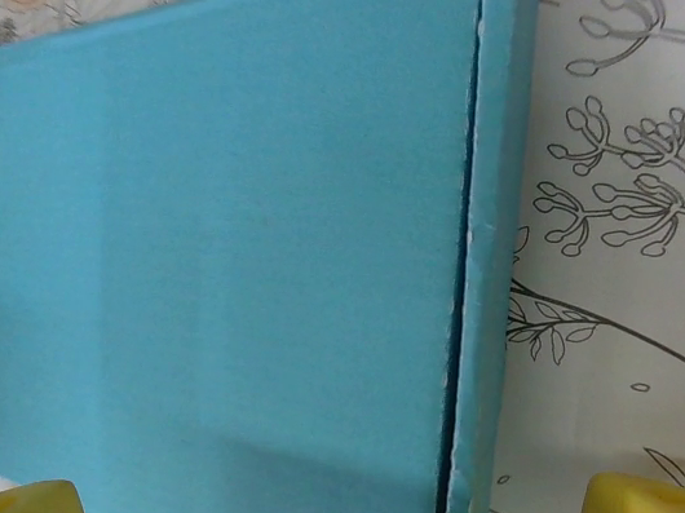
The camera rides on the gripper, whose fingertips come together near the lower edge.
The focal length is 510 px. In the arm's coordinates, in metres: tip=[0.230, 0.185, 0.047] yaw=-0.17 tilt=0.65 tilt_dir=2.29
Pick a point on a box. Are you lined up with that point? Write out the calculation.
Box: at (194, 284)
Going straight down, the gripper lands at: (346, 491)
Gap right in the image ≈ -0.034 m
Gap up in the image ≈ 0.041 m
Image right, in the arm's axes = (cos(yaw), sin(yaw)) = (cos(-0.17), sin(-0.17)) = (0.986, -0.169)
Image up, in the arm's axes = (-sin(yaw), cos(yaw)) = (0.169, 0.986)
Move = gap right × image right + gap up × image up = -0.034 × (0.986, -0.169) + 0.041 × (0.169, 0.986) = (-0.027, 0.046) m
Target = tip + move = (0.230, 0.185) + (-0.027, 0.046) = (0.203, 0.231) m
Distance to move = √((-0.027)² + 0.046²) = 0.053 m
Lined up (within 0.02 m)? 0.053 ≥ 0.02, so no
